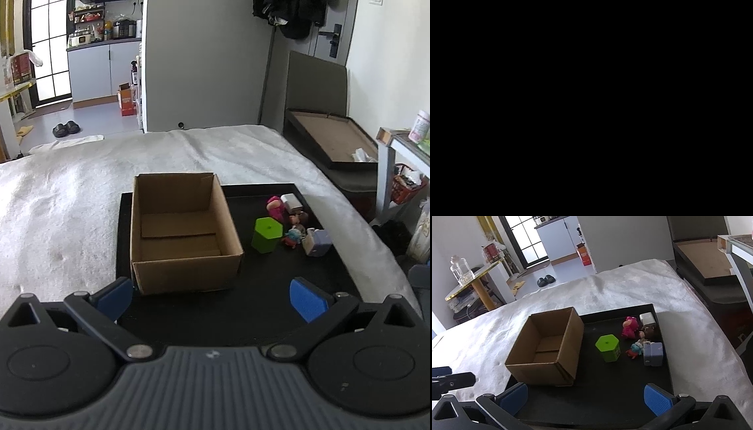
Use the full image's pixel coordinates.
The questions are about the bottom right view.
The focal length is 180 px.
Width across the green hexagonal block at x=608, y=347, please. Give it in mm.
About 49 mm, judging by the image.
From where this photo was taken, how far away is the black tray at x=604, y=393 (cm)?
36.1 cm or so.
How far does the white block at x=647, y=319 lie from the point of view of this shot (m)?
0.448 m, roughly.
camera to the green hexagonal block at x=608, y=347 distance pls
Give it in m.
Roughly 0.393 m from the viewpoint.
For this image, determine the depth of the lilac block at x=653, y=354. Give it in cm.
Looks like 34.9 cm.
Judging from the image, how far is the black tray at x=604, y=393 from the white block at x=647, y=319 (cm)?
Best guess: 22.0 cm.
